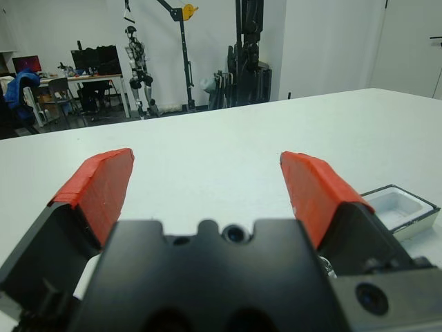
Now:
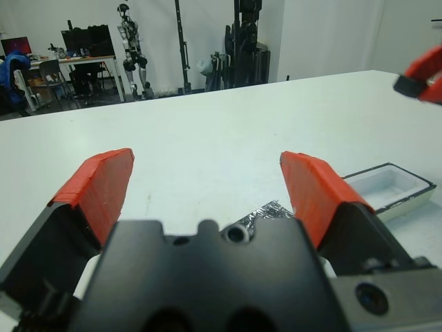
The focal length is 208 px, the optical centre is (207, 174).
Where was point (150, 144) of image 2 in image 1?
[153, 162]
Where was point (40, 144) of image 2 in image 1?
[46, 163]
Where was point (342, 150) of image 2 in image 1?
[344, 170]
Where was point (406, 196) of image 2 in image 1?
[410, 220]
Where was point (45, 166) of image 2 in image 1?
[49, 185]
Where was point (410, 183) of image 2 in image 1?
[414, 206]
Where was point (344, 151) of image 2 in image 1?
[347, 170]
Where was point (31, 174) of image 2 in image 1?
[35, 193]
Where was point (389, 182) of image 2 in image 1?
[392, 204]
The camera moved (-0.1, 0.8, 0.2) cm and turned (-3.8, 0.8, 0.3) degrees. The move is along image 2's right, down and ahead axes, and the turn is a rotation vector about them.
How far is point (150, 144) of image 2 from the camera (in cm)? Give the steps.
Same point in image 1: (153, 162)
Lens distortion: small
Without the rotation = (153, 162) rotated by (3.8, -0.8, -0.3) degrees = (149, 148)
Shift in y = 148 - 144 = 4 px, too small to triangulate
Depth by eye ≈ 32.9 cm
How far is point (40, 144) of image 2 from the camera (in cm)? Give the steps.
Same point in image 1: (46, 163)
Lens distortion: small
Without the rotation = (46, 163) rotated by (3.8, -0.8, -0.3) degrees = (40, 150)
Shift in y = 150 - 144 = 6 px, too small to triangulate
Depth by eye ≈ 32.5 cm
